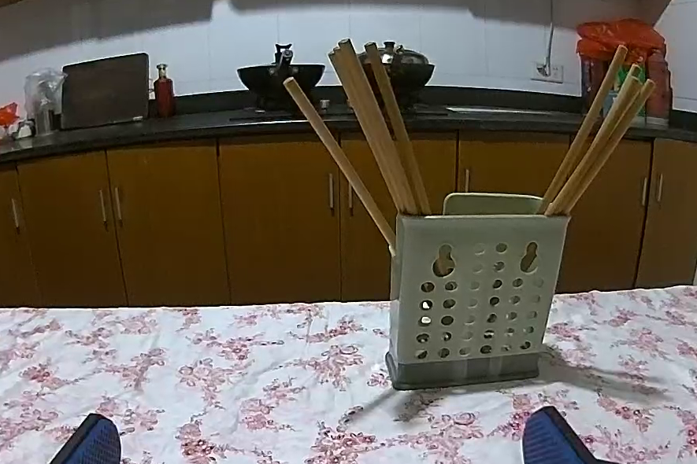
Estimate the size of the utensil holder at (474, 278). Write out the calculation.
Real size ≈ 15.5 cm
Edge pixels: (472, 383), (482, 194)
Apparent size = sqrt((482 - 472)^2 + (383 - 194)^2) = 189 px
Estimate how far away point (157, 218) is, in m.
1.53
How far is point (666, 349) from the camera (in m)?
0.40
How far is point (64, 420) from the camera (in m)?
0.33
